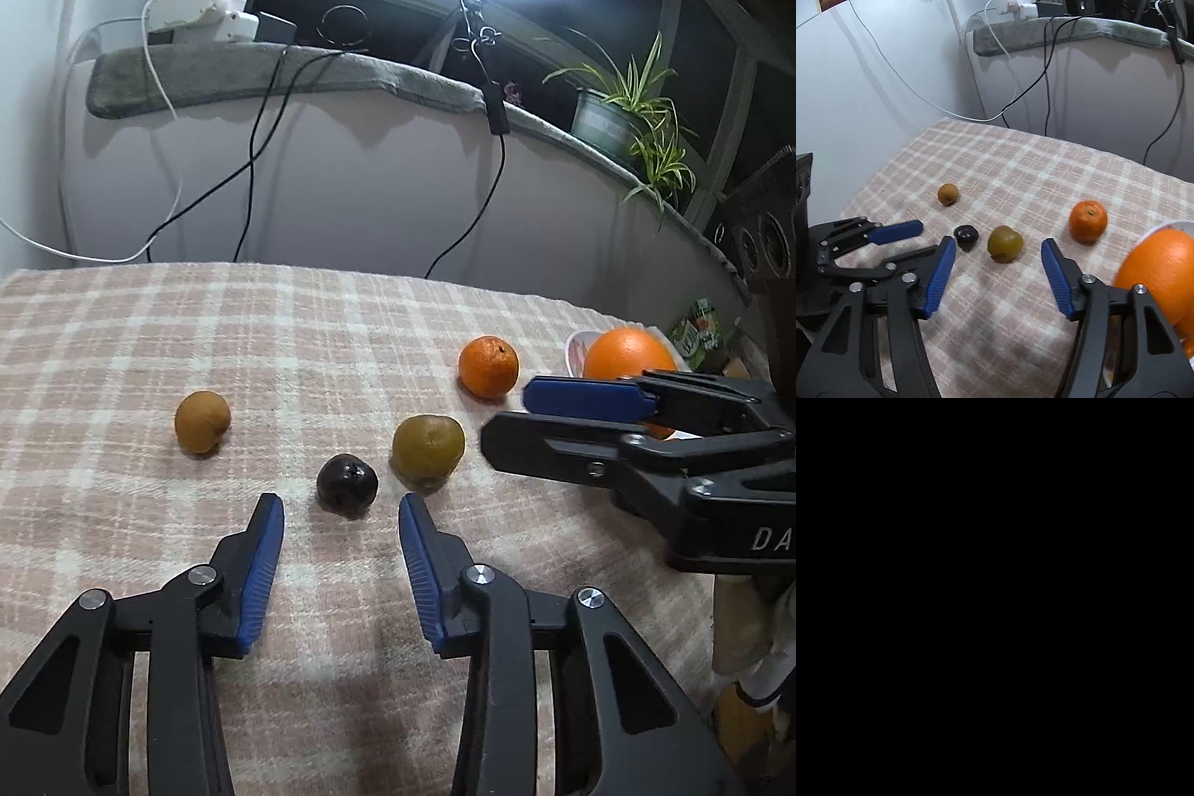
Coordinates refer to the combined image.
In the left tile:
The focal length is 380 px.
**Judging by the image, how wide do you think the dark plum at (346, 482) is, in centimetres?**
about 2.6 cm

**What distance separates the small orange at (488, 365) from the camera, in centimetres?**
about 20.5 cm

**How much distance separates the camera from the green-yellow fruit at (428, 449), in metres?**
about 0.160 m

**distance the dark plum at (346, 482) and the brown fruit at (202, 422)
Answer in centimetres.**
about 6.6 cm

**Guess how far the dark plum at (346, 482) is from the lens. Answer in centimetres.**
about 14.7 cm

